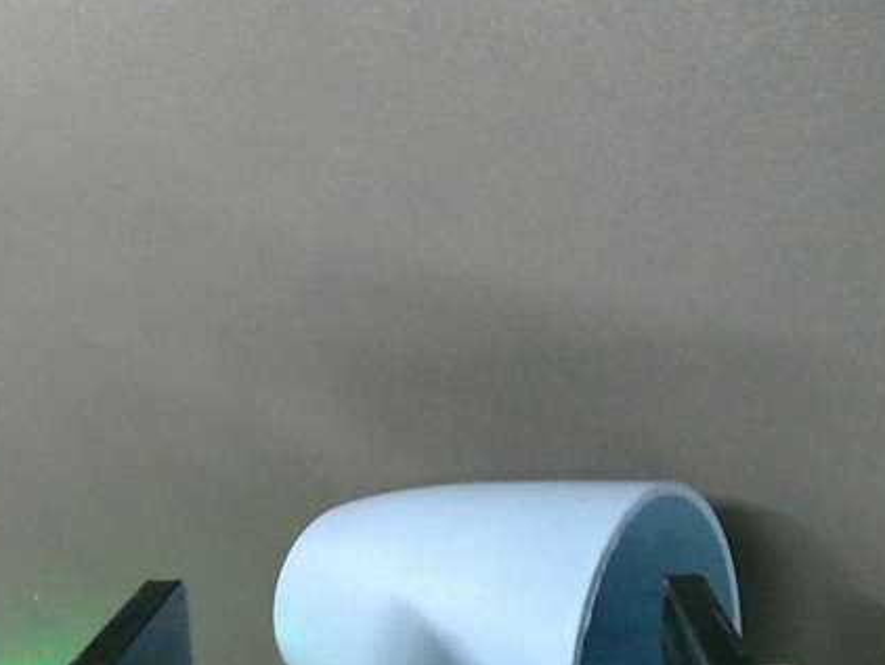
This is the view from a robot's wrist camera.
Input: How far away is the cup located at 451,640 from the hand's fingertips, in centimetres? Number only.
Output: 0.6
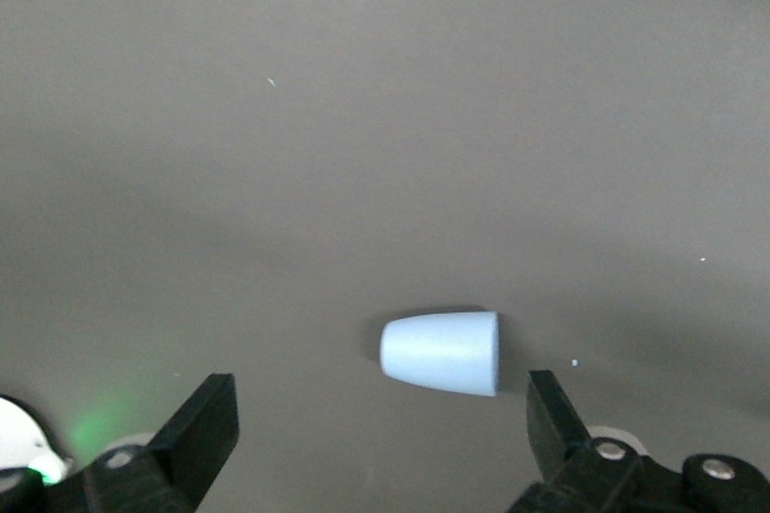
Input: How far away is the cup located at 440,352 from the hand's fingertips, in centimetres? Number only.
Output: 31.4
